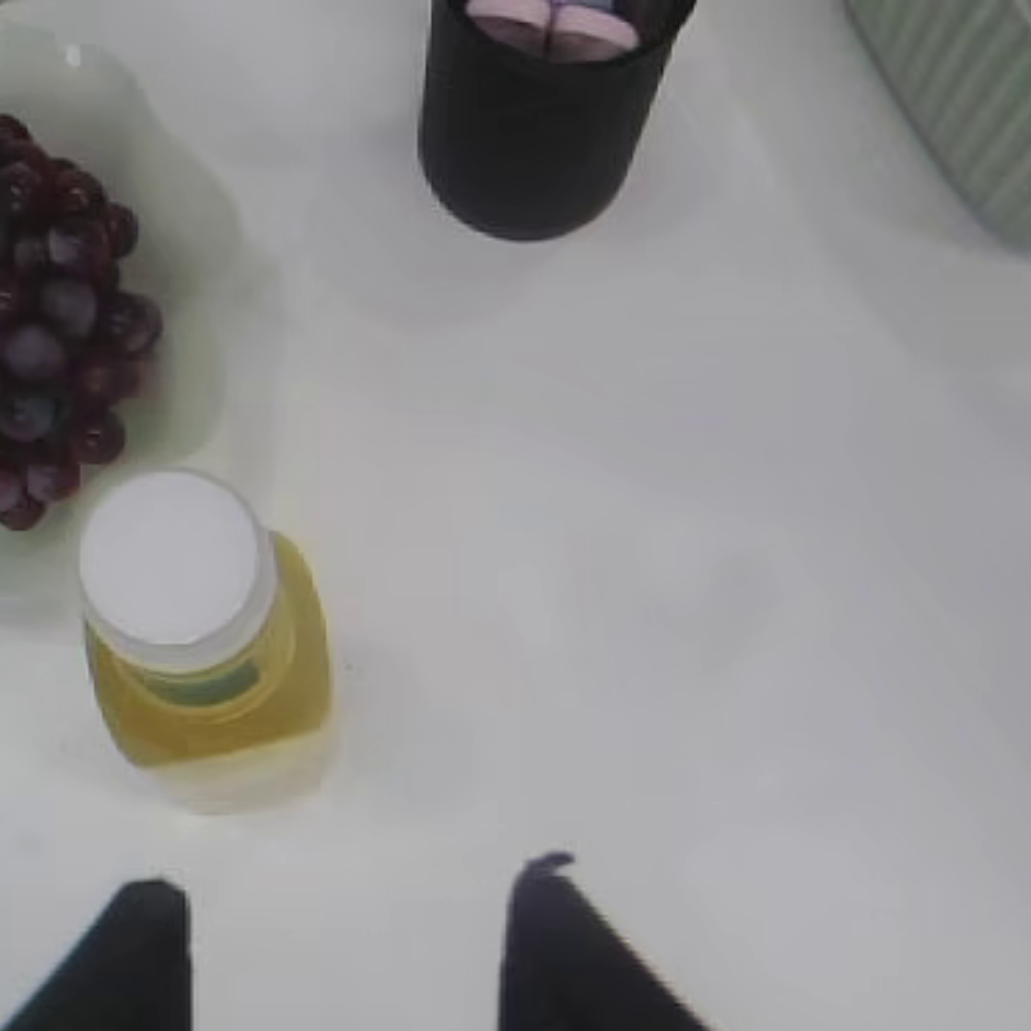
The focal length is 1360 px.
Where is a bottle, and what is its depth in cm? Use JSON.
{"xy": [205, 628], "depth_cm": 26.6}
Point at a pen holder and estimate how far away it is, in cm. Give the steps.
Position in the image: (526, 139)
Endpoints: (421, 120), (645, 120)
Apparent span = 645 - 421 = 224 px
Actual span ~ 7.7 cm
Distance from the camera = focal length * actual span / apparent span = 1360 * 7.7 / 224 = 46.8 cm
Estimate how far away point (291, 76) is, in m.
0.52
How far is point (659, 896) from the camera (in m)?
0.45
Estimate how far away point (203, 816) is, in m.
0.46
